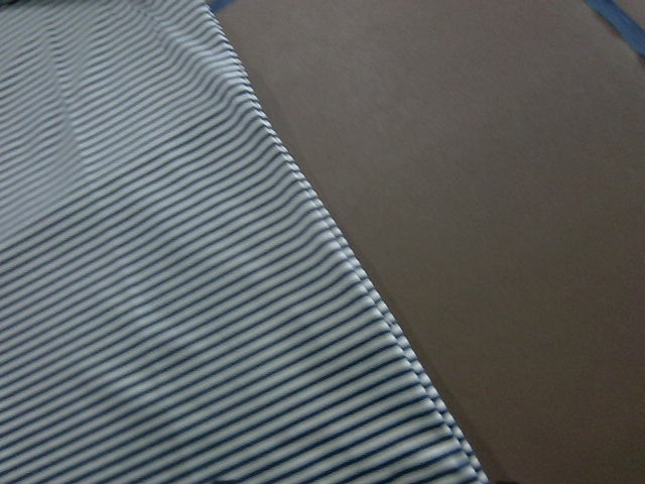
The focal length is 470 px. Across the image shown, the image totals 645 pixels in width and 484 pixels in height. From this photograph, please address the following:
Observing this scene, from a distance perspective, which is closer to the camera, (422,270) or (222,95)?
(422,270)

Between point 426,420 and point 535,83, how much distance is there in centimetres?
17.0

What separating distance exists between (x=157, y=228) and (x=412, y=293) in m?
0.14

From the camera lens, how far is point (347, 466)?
198 mm

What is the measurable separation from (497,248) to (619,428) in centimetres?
8.7

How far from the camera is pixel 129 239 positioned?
0.25m

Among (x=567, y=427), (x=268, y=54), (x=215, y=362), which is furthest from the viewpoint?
(x=268, y=54)

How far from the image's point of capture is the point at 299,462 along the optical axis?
0.20m

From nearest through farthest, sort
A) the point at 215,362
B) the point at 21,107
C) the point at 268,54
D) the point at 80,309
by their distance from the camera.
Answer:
the point at 215,362 < the point at 80,309 < the point at 268,54 < the point at 21,107

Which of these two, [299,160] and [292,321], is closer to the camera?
[292,321]

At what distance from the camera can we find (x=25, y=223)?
0.880ft

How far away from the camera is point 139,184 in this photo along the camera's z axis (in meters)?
0.26

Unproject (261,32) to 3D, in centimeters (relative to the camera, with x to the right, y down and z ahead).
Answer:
(-3.7, -12.4, 27.8)

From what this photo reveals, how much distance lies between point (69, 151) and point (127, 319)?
113mm

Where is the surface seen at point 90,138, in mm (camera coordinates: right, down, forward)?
(-138, -60, 276)

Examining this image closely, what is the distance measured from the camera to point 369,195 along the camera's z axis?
0.24m

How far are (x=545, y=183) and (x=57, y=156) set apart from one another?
10.68 inches

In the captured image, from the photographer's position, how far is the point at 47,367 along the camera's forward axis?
0.790 ft

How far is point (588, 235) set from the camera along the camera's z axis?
0.684ft

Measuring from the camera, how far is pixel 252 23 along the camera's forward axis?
28.1 centimetres

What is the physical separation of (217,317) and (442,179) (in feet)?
0.43

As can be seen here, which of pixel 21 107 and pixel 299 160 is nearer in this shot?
pixel 299 160

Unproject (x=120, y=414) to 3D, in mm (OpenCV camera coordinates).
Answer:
(-99, 85, 226)
